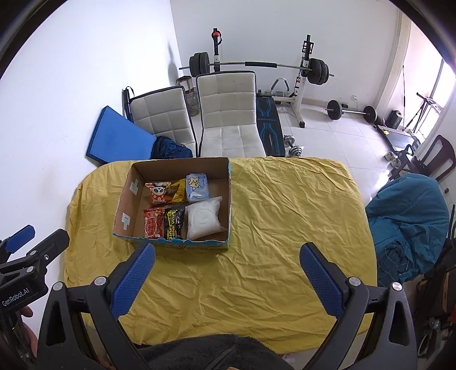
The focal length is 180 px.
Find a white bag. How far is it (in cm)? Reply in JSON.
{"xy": [204, 218], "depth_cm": 48.1}
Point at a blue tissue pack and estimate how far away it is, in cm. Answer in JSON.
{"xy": [197, 185], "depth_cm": 54.6}
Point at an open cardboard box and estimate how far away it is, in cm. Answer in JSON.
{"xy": [125, 199], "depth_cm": 50.3}
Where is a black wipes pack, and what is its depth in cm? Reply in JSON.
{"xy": [174, 222], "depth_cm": 50.1}
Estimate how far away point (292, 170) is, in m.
0.624
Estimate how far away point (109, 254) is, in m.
0.476
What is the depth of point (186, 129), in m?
1.091
